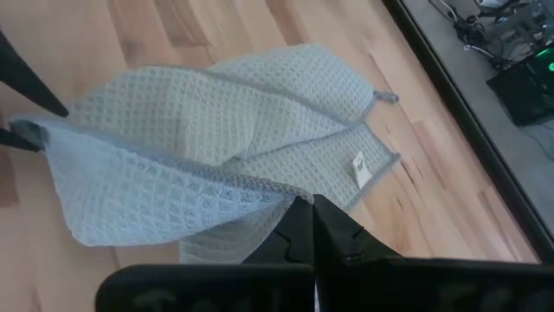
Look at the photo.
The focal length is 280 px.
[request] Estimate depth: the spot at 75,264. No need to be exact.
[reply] about 7 inches
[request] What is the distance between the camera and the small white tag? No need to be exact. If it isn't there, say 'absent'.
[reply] about 12 inches
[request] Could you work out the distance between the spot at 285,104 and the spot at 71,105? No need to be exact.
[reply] about 7 inches
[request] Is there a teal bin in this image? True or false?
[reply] false
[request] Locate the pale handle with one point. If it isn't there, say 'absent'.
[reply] absent
